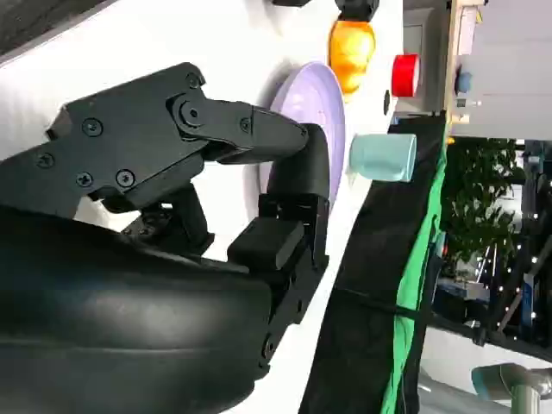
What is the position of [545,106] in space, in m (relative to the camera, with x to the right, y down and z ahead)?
(1.700, -0.653, 2.110)

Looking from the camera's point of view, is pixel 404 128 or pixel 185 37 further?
pixel 404 128

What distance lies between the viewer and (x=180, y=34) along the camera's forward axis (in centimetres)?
21.7

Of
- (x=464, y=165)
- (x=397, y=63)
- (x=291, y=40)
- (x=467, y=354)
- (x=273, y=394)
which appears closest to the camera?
(x=291, y=40)

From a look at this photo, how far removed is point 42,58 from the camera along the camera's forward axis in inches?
5.87

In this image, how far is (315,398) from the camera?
32.89 inches

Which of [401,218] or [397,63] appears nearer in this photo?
[397,63]

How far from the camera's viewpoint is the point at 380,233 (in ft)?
3.19

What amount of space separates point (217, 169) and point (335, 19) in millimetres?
283

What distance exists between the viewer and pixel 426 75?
203.2 centimetres

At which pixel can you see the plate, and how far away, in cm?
[323, 98], 40.1 cm

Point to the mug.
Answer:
(384,157)

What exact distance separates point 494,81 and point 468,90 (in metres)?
0.19

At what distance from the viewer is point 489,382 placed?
1.24 metres

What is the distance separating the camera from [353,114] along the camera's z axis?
0.55 metres

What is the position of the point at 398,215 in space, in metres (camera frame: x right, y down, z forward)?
(0.359, 0.015, 0.987)

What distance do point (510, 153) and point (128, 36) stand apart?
14.749 feet

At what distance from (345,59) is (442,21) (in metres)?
1.86

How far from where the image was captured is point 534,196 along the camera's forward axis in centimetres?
411.3
